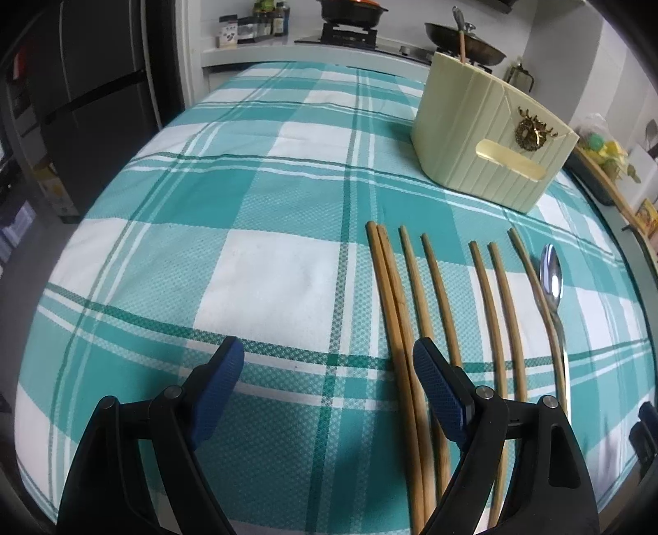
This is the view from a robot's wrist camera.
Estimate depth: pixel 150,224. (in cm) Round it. 16
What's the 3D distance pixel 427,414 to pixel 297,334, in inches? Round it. 3
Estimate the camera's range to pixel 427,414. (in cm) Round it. 11
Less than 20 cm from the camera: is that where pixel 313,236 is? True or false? true
